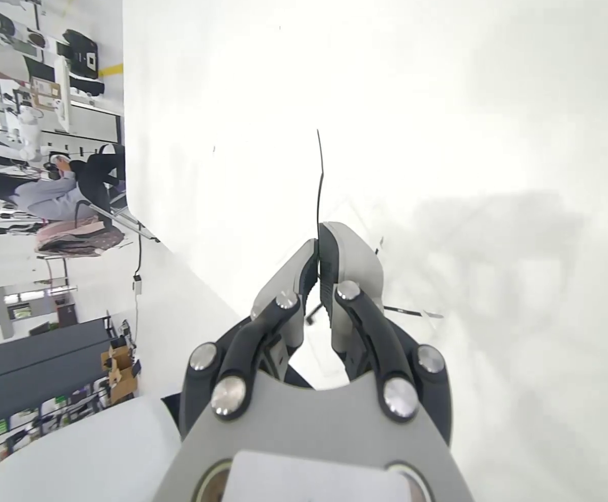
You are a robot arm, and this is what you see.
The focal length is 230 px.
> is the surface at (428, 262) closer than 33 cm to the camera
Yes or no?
Yes.
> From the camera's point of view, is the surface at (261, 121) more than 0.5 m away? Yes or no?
No.
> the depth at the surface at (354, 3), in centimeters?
About 15.3 cm.
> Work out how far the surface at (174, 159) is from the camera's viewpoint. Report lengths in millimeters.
About 416 mm.
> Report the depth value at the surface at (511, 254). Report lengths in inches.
About 4.6 in.
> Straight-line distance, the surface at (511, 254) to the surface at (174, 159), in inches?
About 19.2 in.
